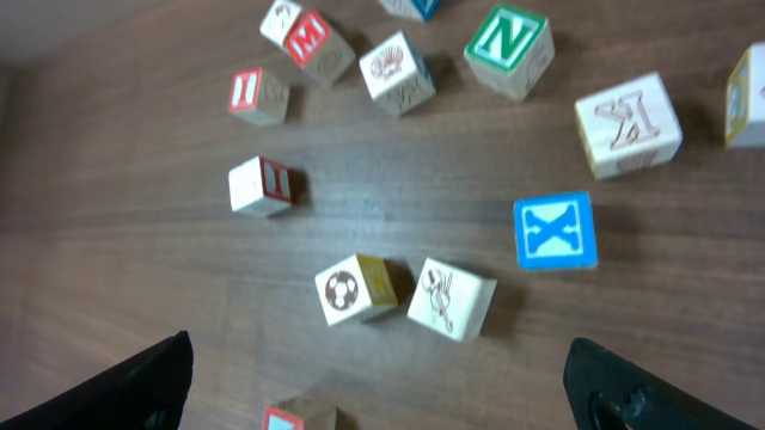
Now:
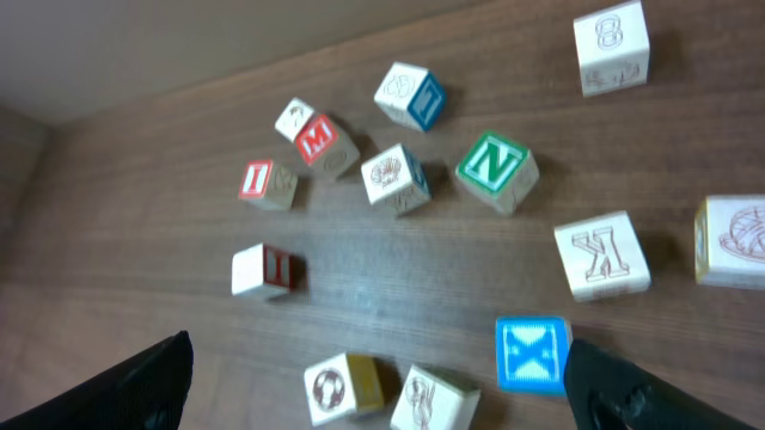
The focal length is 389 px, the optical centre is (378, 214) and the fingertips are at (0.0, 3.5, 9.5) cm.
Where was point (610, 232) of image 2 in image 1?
[638, 96]
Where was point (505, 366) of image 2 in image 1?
[524, 245]
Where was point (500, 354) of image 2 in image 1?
[519, 234]
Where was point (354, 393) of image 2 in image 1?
[368, 291]
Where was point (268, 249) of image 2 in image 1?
[265, 161]
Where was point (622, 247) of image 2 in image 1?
[651, 111]
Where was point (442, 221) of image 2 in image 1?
[449, 116]
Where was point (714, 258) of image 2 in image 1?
[755, 109]
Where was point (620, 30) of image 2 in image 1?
out of view
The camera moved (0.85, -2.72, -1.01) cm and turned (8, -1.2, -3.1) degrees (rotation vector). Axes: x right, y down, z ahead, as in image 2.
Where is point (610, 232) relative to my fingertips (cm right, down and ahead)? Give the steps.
Match in image 1: (638, 96)
Lens distortion: small
With the camera's turn undone = (638, 96) rotated by (-8, 1.2, 3.1) degrees = (647, 166)
Disparity in y = 166 − 232 = -66 px
Pixels from centre = 166 − 214 = -48 px
Depth = (focal length × move down − pixels from centre × move ahead) / disparity = (389 × (-2.72) − (-48) × (-1.01)) / (-66) = (-1058.08 − 48.48) / (-66) = -1106.56 / (-66) = 16.8 cm
Right of the camera = (x − centre x) × depth / focal length = (610 − 378) × 16.8 / 389 = 10.0 cm
Down from the camera = (y − centre y) × depth / focal length = (232 − 214) × 16.8 / 389 = 0.8 cm
Offset = (right, down, depth) − fingertips = (10.0, 0.8, 16.8) − (0.0, 3.5, 9.5) = (10.0, -2.7, 7.3) cm
Between the fingers? no
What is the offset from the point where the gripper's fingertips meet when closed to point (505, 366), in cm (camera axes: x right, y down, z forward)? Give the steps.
Match in image 1: (524, 245)
Lens distortion: small
With the camera's turn undone = (524, 245) rotated by (-8, 1.2, 3.1) degrees = (533, 310)
Disparity in y = 310 − 366 = -56 px
Pixels from centre = 310 − 214 = 96 px
Depth = (focal length × move down − pixels from centre × move ahead) / disparity = (389 × (-2.72) − 96 × (-1.01)) / (-56) = (-1058.08 − (-96.96)) / (-56) = -961.12 / (-56) = 17.2 cm
Right of the camera = (x − centre x) × depth / focal length = (505 − 378) × 17.2 / 389 = 5.6 cm
Down from the camera = (y − centre y) × depth / focal length = (366 − 214) × 17.2 / 389 = 6.7 cm
Offset = (right, down, depth) − fingertips = (5.6, 6.7, 17.2) − (0.0, 3.5, 9.5) = (5.6, 3.2, 7.7) cm
Between the fingers? no
